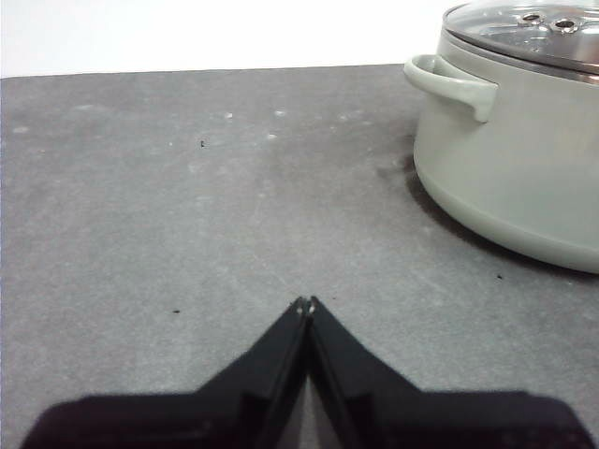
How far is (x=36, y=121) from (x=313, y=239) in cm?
42.0

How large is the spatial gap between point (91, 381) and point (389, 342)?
0.559 feet

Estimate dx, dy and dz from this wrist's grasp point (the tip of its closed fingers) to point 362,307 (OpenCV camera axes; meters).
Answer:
(0.037, 0.027, 0.148)

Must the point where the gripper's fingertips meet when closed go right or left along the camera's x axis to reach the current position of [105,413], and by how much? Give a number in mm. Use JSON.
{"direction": "left", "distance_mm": 25}

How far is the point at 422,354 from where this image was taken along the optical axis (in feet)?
0.822

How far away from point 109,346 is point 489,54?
29.3 cm

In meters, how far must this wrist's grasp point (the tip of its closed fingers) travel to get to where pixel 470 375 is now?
0.152

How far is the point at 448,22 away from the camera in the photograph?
0.315 m

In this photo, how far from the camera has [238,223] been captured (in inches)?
14.01

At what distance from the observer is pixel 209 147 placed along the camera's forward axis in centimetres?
47.5

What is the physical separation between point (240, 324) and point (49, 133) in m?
0.390

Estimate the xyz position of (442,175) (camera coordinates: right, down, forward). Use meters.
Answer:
(0.104, -0.038, 0.327)

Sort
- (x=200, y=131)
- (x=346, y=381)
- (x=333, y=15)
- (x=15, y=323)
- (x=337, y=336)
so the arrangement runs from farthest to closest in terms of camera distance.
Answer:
(x=333, y=15) → (x=200, y=131) → (x=15, y=323) → (x=337, y=336) → (x=346, y=381)

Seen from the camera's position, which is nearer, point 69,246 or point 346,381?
point 346,381

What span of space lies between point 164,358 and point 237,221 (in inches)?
5.52

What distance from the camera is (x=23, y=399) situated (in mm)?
225

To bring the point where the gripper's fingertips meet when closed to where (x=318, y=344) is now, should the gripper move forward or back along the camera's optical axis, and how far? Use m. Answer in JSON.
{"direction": "back", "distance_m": 0.035}

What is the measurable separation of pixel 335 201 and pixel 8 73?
631mm

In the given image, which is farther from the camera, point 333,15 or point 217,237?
point 333,15

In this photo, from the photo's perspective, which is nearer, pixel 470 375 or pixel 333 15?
pixel 470 375

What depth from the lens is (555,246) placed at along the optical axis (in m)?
0.278

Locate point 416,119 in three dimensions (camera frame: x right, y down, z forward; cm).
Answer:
(14.1, -13.5, 54.3)

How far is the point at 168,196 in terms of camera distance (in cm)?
38.8

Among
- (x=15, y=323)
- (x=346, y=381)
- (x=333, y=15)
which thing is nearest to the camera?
(x=346, y=381)

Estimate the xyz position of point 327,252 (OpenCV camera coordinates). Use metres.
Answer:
(0.016, 0.021, 0.327)

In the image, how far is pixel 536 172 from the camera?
264 millimetres

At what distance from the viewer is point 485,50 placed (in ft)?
0.897
